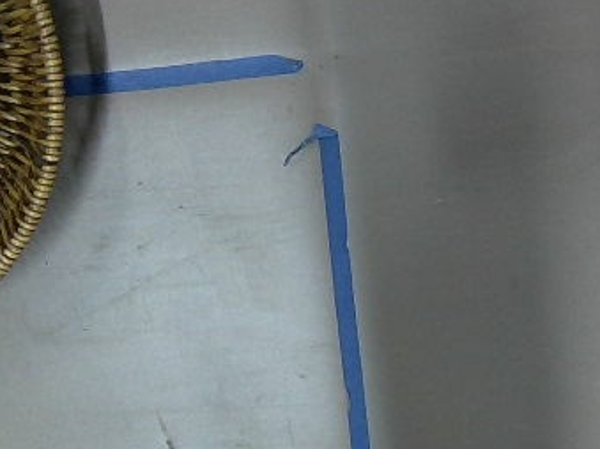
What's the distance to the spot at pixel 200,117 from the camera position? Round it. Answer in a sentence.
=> Its depth is about 41 cm.
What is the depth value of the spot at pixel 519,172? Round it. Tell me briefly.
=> 40 cm, roughly.
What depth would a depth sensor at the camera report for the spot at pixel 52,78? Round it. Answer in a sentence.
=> Its depth is about 38 cm.
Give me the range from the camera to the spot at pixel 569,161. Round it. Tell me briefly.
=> Approximately 40 cm.
